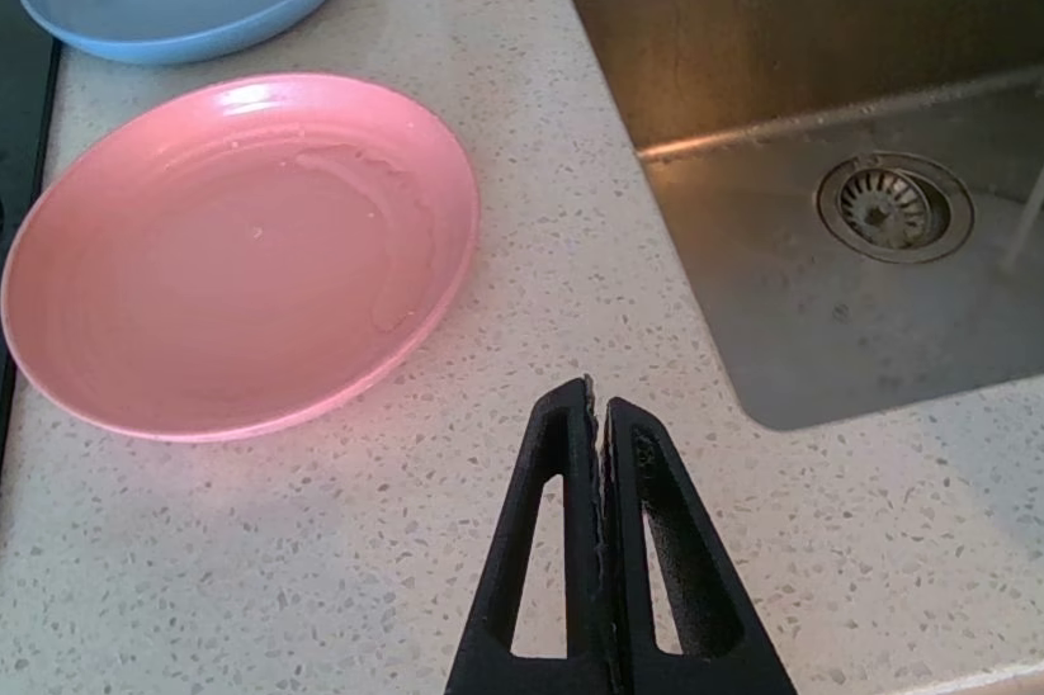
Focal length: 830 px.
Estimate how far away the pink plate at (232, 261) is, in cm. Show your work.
Actual span ≈ 19.7 cm
Opposite edges: (9, 346), (471, 172)
Span in the image = sqrt((471 - 9)^2 + (346 - 172)^2) = 494 px
Depth = focal length * actual span / span in the image = 830 * 19.7 / 494 = 33.1 cm
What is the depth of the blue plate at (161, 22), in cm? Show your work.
Actual span ≈ 13.2 cm
Opposite edges: (37, 22), (297, 22)
Span in the image = 297 - 37 = 260 px
Depth = focal length * actual span / span in the image = 830 * 13.2 / 260 = 42.1 cm
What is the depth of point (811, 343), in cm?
57.0
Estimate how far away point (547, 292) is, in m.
0.346
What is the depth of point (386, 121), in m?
0.376
